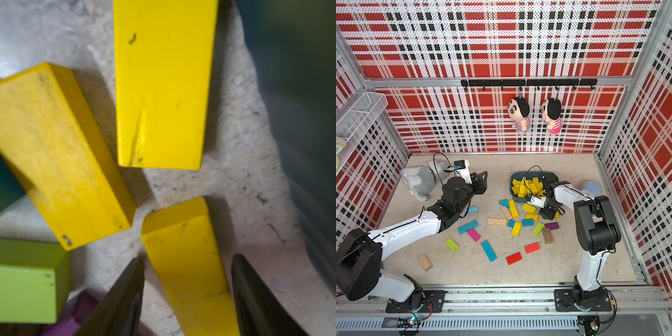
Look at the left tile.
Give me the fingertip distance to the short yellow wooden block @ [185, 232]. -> Around 3.1 cm
